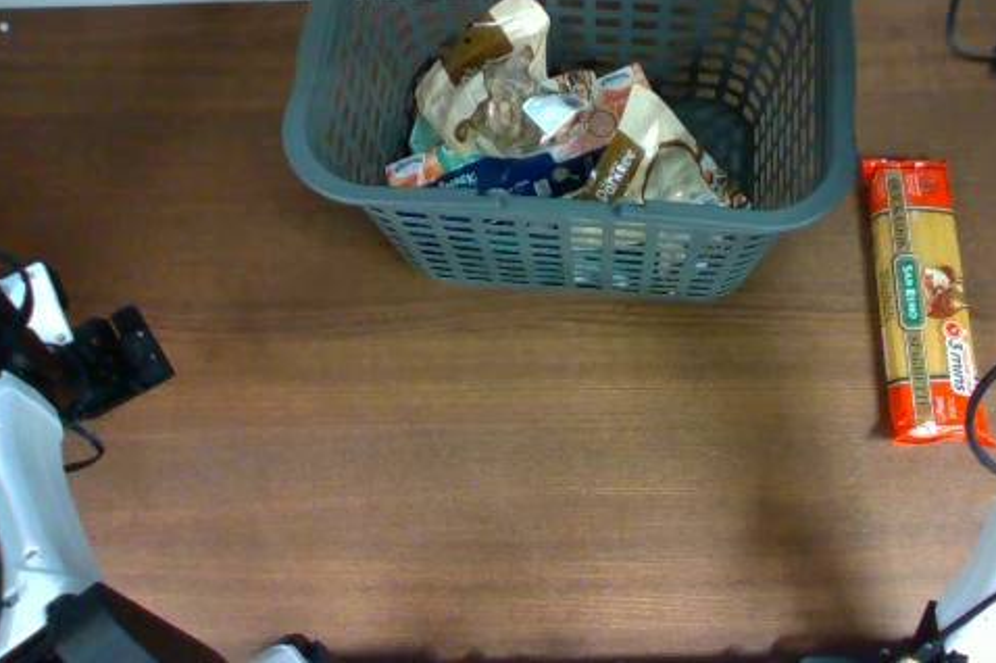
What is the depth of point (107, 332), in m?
0.721
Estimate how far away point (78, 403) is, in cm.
68.0
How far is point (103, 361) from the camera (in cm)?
71.8
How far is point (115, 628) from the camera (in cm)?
40.2
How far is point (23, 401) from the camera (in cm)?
52.4
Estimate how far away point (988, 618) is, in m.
0.652
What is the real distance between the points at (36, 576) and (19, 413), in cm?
12.2
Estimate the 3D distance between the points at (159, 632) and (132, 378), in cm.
33.4
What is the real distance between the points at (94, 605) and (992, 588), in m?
0.545
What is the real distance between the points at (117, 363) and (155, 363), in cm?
3.0
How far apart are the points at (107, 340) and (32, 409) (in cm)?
20.2
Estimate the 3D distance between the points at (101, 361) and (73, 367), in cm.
4.8
